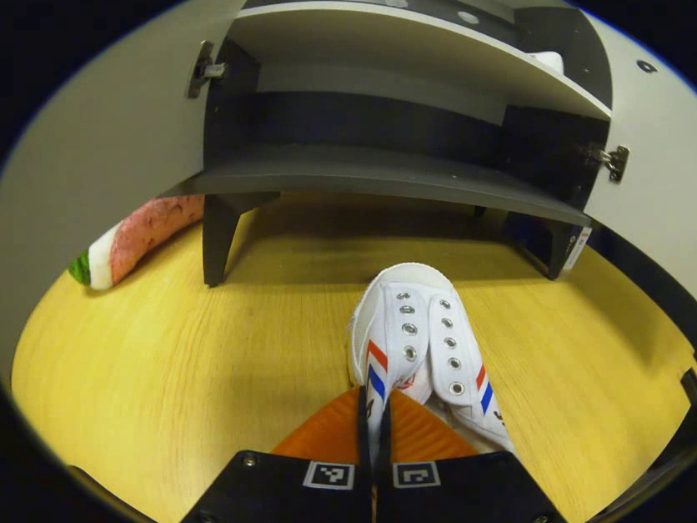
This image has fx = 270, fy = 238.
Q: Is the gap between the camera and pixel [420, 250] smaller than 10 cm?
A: no
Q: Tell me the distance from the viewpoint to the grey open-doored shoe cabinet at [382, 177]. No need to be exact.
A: about 21 cm
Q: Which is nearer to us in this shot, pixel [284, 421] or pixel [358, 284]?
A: pixel [284, 421]
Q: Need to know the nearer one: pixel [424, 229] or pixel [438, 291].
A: pixel [438, 291]
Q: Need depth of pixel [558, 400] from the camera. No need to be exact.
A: about 14 cm
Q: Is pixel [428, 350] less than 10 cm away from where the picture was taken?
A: no
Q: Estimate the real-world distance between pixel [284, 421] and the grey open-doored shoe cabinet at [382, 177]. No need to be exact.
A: about 22 cm
